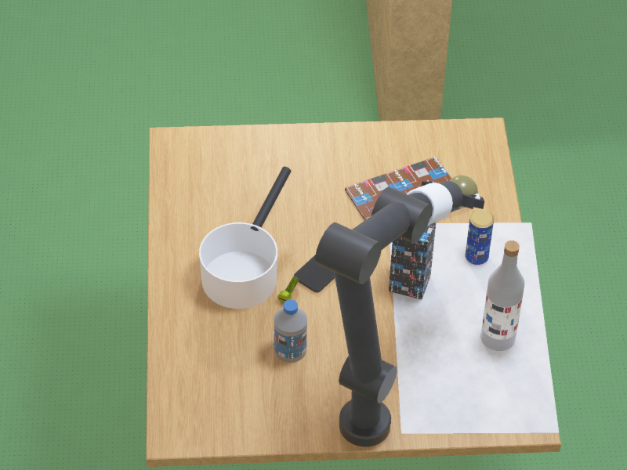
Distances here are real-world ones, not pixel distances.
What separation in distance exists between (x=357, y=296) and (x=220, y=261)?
818mm

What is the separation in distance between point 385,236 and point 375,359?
324 millimetres

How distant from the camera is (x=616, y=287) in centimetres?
498.2

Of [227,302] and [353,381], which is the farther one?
[227,302]

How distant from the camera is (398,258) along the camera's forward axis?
3.781 meters

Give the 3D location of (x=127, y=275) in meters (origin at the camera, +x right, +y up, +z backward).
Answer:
(-0.527, -0.114, -4.985)

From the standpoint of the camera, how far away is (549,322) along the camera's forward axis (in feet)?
16.066

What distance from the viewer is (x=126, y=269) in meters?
5.001

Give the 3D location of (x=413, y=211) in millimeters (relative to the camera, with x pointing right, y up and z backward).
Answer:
(187, 45, -3300)

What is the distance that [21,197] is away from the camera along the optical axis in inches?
203.78

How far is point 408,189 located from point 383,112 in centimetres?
121.7

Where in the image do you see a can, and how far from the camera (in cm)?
[479, 236], 384.9 cm

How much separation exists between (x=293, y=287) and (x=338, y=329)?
0.142m

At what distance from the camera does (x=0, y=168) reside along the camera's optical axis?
5251mm

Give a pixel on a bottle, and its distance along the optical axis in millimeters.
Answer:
(290, 332), 3661 millimeters

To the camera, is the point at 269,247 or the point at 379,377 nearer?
the point at 379,377

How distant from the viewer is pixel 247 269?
390.2cm

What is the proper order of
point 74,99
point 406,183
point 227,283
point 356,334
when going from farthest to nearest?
point 74,99
point 406,183
point 227,283
point 356,334

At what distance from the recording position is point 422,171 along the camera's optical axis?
13.438 feet
